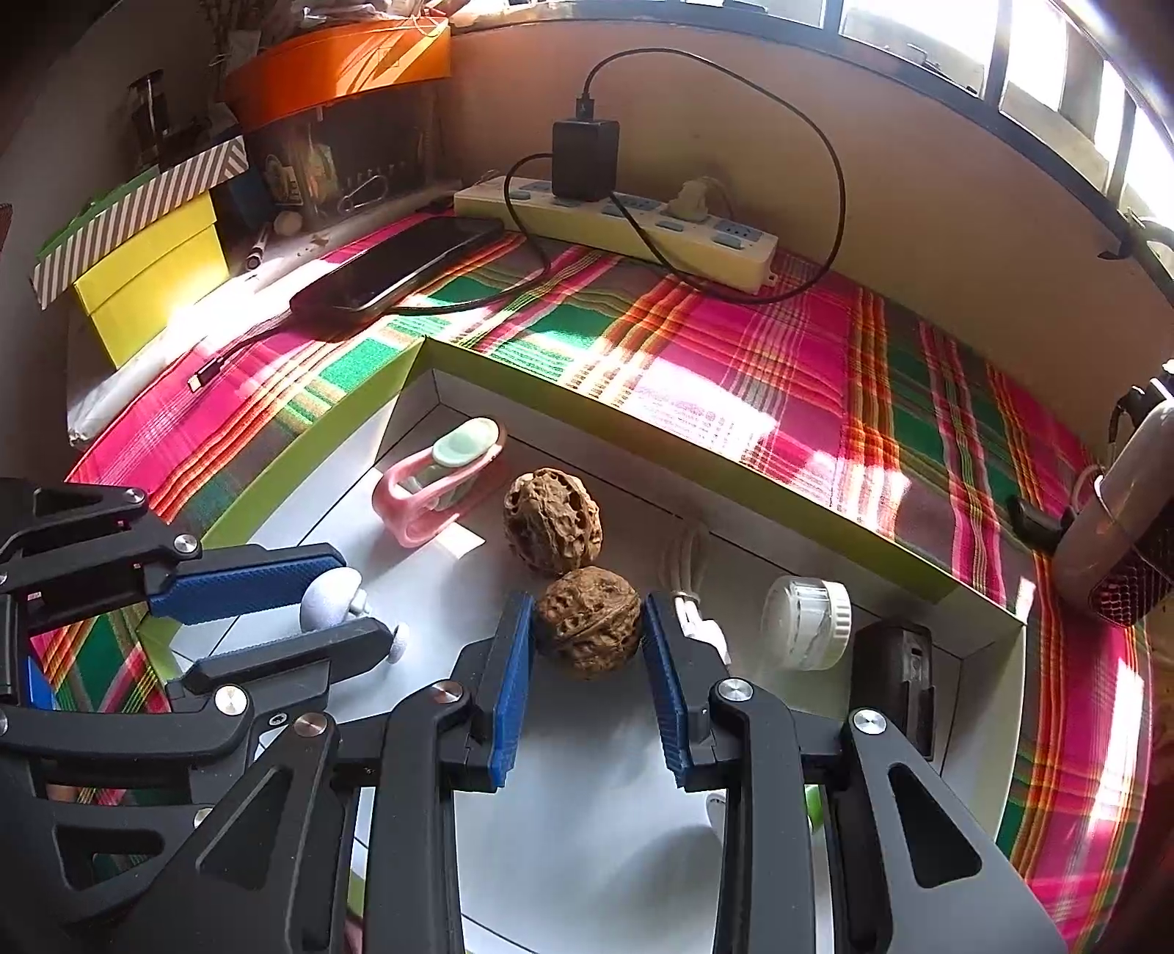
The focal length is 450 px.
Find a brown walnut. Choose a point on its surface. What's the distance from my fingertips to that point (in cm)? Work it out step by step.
Where the fingertips would meet: pixel (587, 616), depth ~ 12.9 cm
Brown walnut: pixel (552, 514), depth ~ 11.9 cm
Ahead = object depth - fingertip depth = 11.9 - 12.9 = -1.0 cm
Right of the fingertips ~ -1.0 cm
Down from the fingertips ~ -3.1 cm
Total distance = sqrt(ahead**2 + right**2 + down**2) = sqrt((-1.0)**2 + (-1.0)**2 + (-3.1)**2) = 3.4 cm
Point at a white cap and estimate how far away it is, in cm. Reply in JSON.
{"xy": [805, 614], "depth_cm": 10.7}
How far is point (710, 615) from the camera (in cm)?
13.2
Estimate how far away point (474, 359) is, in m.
0.150
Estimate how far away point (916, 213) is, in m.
0.239
